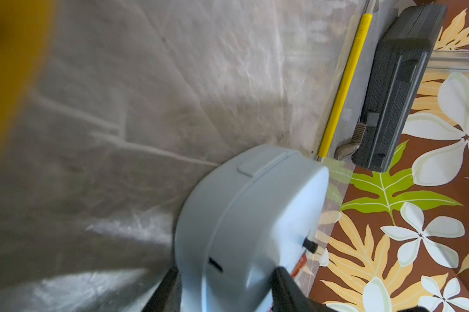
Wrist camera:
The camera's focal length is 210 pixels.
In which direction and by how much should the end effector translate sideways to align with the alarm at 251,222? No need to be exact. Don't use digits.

one centimetre to the right

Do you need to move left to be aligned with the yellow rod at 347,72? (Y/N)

N

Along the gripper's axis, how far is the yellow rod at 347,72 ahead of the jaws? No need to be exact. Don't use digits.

eighteen centimetres

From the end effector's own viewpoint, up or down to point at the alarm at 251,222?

up

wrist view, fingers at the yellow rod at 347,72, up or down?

up

